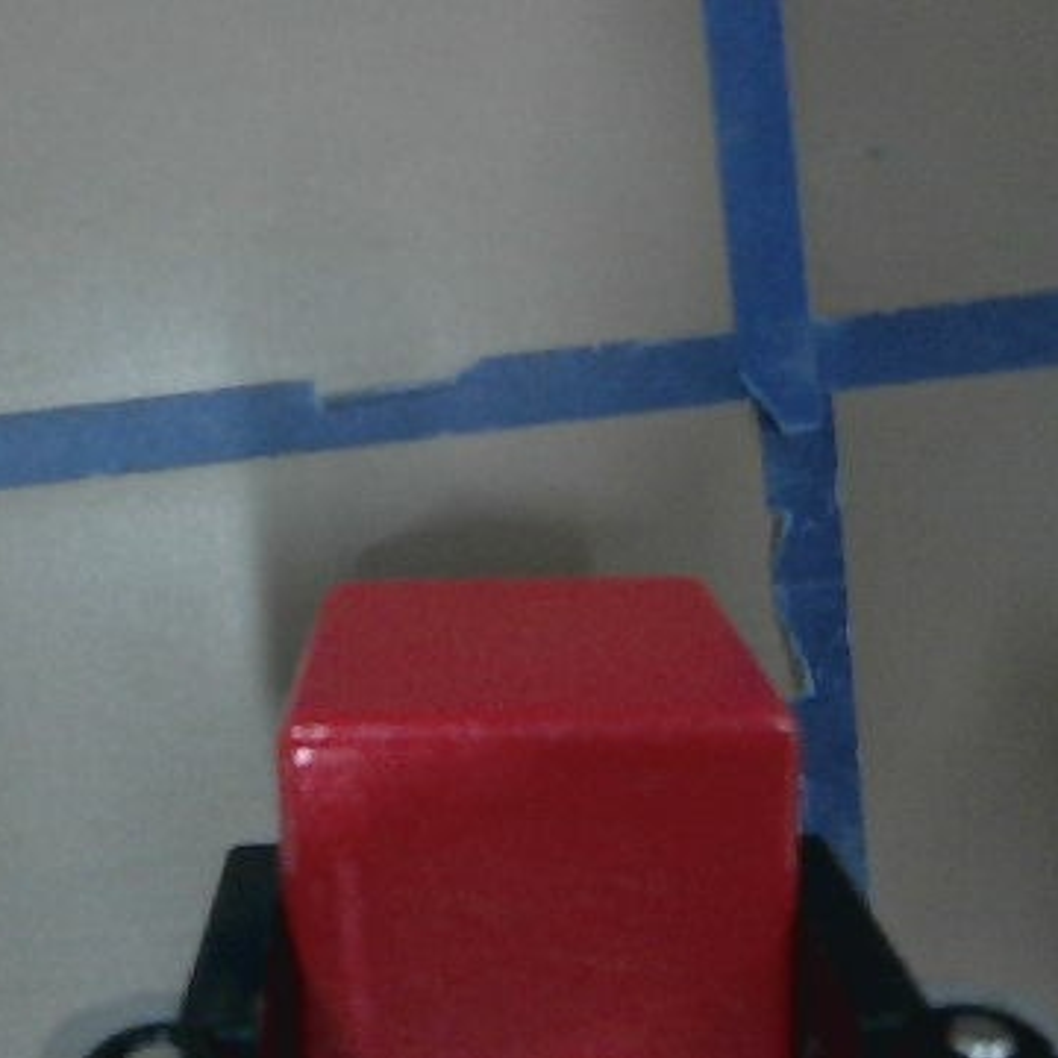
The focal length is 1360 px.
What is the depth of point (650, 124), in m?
0.187
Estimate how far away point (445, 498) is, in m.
0.194
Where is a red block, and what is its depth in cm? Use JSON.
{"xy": [536, 774], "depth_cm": 13.0}
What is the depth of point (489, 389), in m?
0.191
